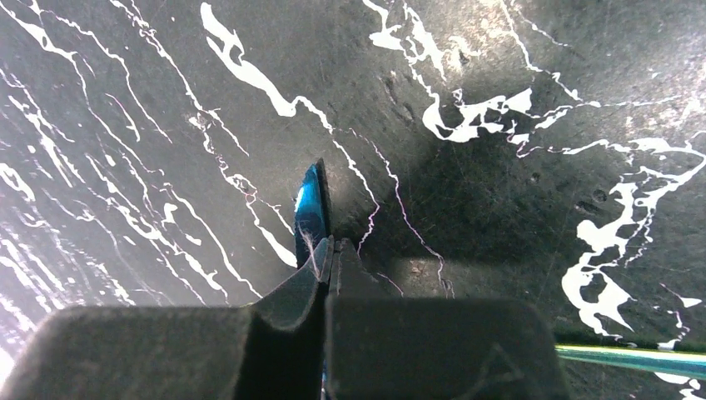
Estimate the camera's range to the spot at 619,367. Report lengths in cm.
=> roughly 12.0cm
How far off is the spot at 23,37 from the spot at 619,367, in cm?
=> roughly 31.2cm
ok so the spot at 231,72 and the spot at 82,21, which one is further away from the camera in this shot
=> the spot at 82,21
